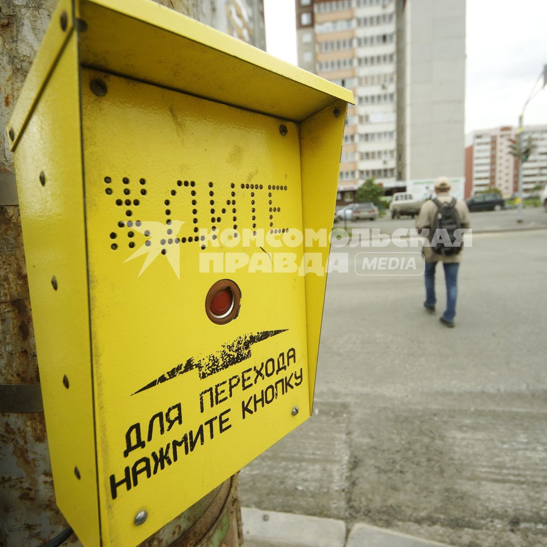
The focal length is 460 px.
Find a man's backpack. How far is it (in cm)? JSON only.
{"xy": [449, 227], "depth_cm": 423.5}
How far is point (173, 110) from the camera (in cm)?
196.8
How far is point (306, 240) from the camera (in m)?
2.191
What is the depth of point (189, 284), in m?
1.987
